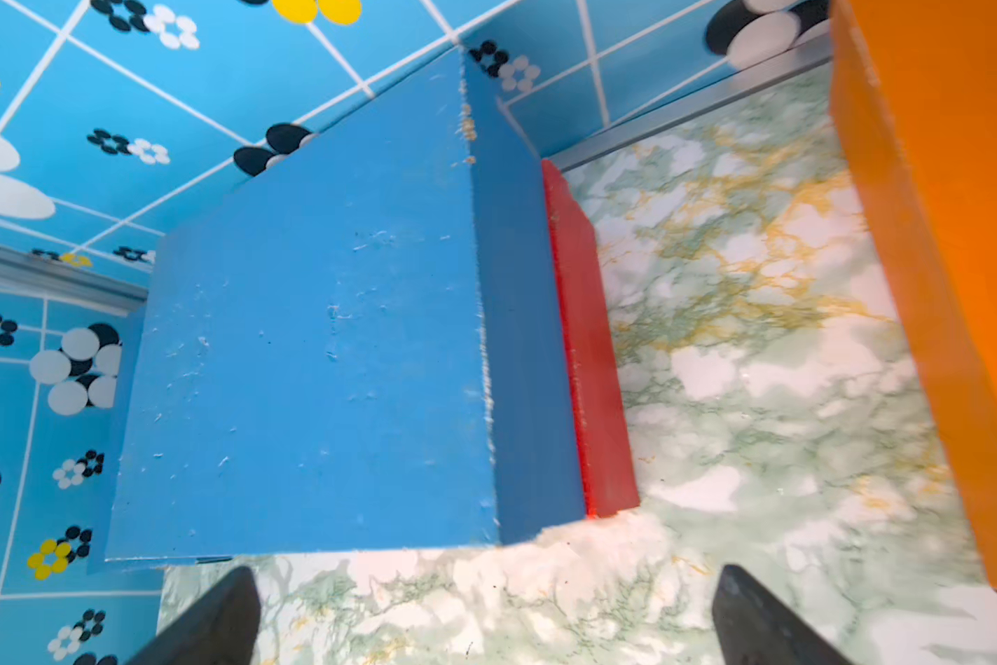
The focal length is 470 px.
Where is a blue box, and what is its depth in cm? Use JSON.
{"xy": [351, 406], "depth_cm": 24.2}
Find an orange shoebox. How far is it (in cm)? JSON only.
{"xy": [972, 26], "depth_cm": 24.3}
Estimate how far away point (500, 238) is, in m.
0.255
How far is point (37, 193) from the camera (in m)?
0.557
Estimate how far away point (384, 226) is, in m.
0.261
